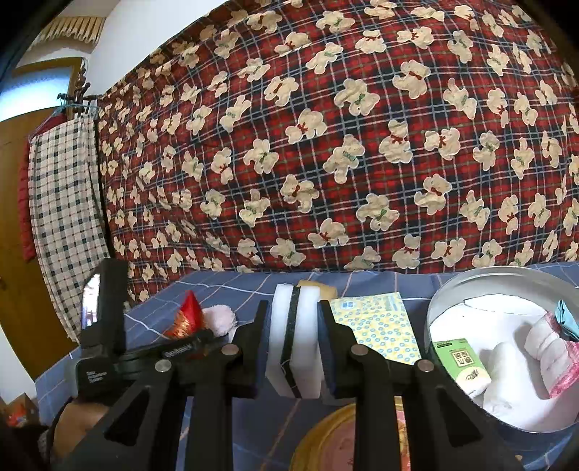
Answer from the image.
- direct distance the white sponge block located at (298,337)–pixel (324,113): 36.5 centimetres
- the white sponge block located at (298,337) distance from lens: 10.2 centimetres
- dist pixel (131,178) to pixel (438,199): 91.5 centimetres
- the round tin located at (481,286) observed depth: 23.5 centimetres
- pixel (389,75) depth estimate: 26.3 centimetres
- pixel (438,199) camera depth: 32.6 centimetres
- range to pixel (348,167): 35.8 centimetres
